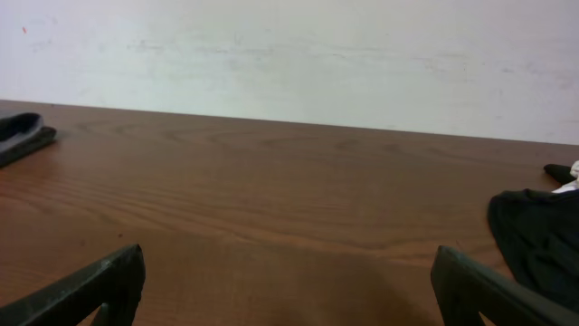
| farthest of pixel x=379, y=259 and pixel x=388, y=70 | pixel x=388, y=70 |
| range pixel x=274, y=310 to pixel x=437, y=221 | 22.7 cm |
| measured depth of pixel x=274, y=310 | 25.6 cm |
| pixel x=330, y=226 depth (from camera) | 34.8 cm |
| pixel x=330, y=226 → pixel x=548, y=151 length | 44.6 cm |
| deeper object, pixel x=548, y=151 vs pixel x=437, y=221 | pixel x=548, y=151 |
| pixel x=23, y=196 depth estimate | 39.5 cm |
